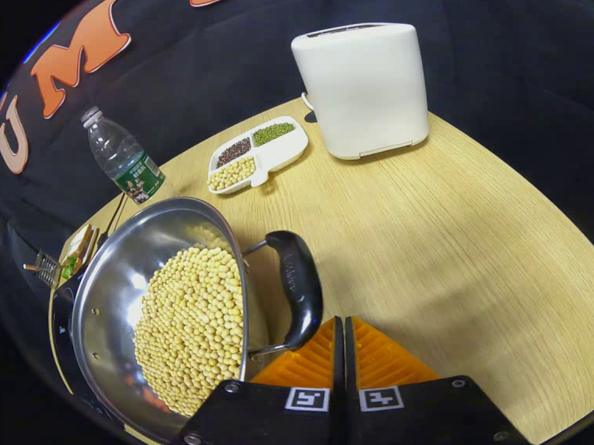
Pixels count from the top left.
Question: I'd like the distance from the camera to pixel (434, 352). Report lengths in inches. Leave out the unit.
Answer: 4.8

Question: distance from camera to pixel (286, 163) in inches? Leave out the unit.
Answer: 11.9

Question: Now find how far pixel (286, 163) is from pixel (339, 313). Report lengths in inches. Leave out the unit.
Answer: 8.3

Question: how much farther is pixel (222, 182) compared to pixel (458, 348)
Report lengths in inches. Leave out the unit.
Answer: 7.8

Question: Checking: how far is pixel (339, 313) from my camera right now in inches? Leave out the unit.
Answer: 6.6

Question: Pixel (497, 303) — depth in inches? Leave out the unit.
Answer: 4.7

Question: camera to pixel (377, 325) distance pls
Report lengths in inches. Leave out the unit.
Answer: 5.9

